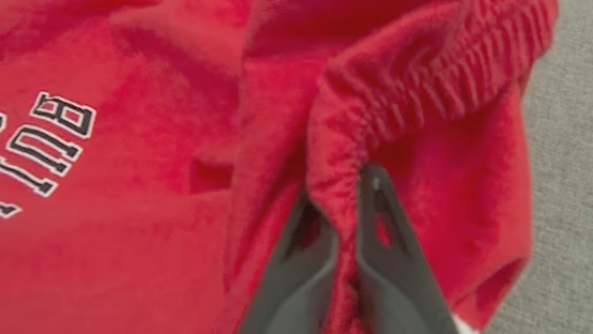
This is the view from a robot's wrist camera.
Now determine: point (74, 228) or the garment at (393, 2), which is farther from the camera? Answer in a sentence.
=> Given point (74, 228) and the garment at (393, 2), the farther one from the lens is point (74, 228).
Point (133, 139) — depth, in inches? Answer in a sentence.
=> The range from the camera to point (133, 139) is 6 inches.
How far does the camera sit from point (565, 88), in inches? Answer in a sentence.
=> Relative to the camera, point (565, 88) sits at a depth of 7 inches.
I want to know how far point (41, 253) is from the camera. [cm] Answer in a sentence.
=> In camera coordinates, point (41, 253) has a depth of 13 centimeters.
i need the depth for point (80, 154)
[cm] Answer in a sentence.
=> From the viewpoint of this photo, point (80, 154) is 16 centimeters away.
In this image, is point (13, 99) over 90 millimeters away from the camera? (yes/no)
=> yes
